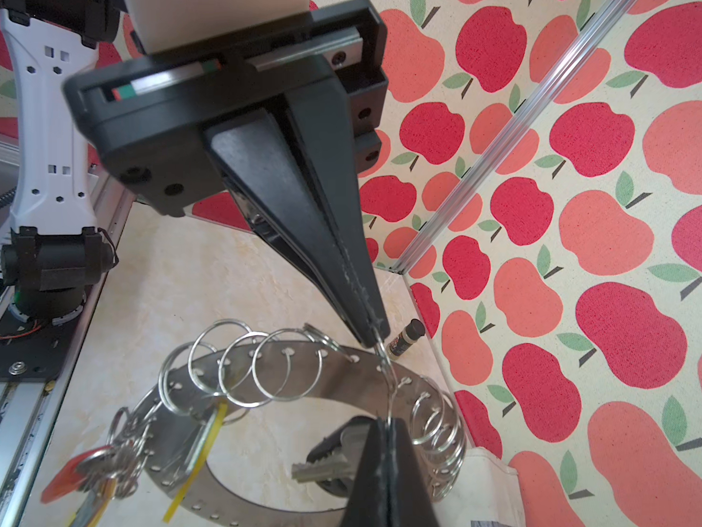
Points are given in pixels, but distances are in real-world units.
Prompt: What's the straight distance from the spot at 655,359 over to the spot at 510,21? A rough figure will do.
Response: Approximately 67 centimeters.

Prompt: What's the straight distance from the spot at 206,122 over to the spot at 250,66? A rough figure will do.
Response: Approximately 2 centimeters.

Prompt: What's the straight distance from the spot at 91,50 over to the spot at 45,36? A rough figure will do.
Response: Approximately 3 centimeters.

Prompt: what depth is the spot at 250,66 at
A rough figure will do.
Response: It's roughly 10 centimeters from the lens.

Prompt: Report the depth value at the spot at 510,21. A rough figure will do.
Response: Maybe 63 centimeters.

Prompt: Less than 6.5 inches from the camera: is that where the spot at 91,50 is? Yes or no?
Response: No

